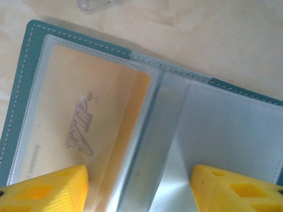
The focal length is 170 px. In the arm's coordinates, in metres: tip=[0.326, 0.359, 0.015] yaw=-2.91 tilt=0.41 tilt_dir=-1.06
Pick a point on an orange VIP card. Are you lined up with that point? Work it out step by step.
Orange VIP card: pixel (88, 114)
Spot straight below the gripper: (142, 173)
Offset right in the image ≈ -0.028 m
Offset up in the image ≈ 0.032 m
Image right, in the arm's axes = (cos(yaw), sin(yaw)) = (cos(-2.91), sin(-2.91)) = (-0.973, -0.230)
Image up, in the arm's axes = (-sin(yaw), cos(yaw)) = (0.230, -0.973)
Move = offset right * image right + offset up * image up = -0.028 * (-0.973, -0.230) + 0.032 * (0.230, -0.973) = (0.035, -0.025) m
Goal = tip + move = (0.326, 0.359) + (0.035, -0.025) = (0.361, 0.334) m
Length of the move = sqrt(0.035^2 + (-0.025)^2) = 0.043 m
Lined up (within 0.02 m)? 0.043 >= 0.02, so no
